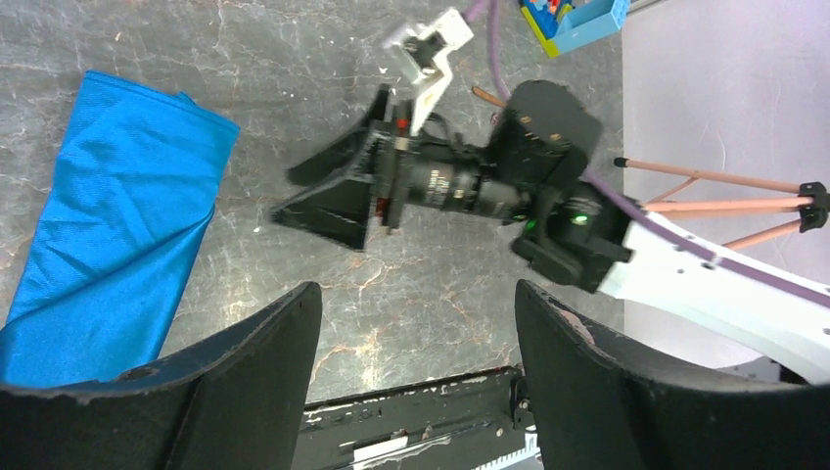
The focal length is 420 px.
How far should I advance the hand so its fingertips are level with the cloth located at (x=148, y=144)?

That'd be 16.8 centimetres.

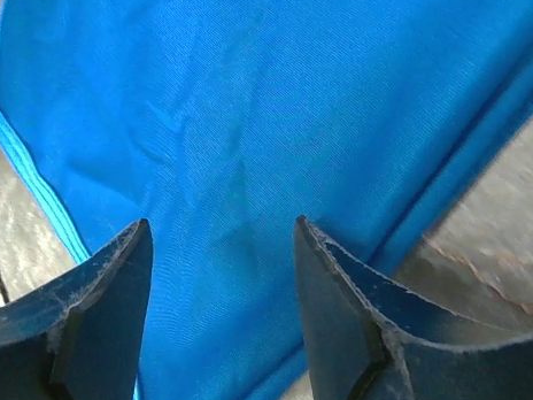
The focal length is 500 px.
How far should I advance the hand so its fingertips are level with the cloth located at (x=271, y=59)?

That'd be 5.0 centimetres.

